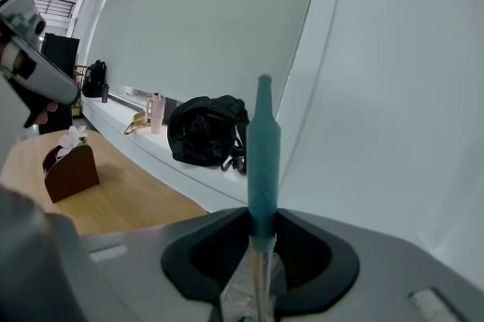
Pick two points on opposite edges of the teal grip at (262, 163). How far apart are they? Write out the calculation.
Actual span ≈ 2.2 cm
Edge pixels: (247, 163), (278, 163)
Apparent span = 278 - 247 = 31 px
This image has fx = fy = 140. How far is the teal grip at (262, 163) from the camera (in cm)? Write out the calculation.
Depth = focal length · actual span / apparent span = 140 · 2.2 / 31 = 9.9 cm
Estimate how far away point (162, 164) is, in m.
0.739
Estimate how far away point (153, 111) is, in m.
0.761
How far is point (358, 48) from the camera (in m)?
0.394
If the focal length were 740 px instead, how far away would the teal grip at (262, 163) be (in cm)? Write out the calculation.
Depth = focal length · actual span / apparent span = 740 · 2.2 / 31 = 52.5 cm
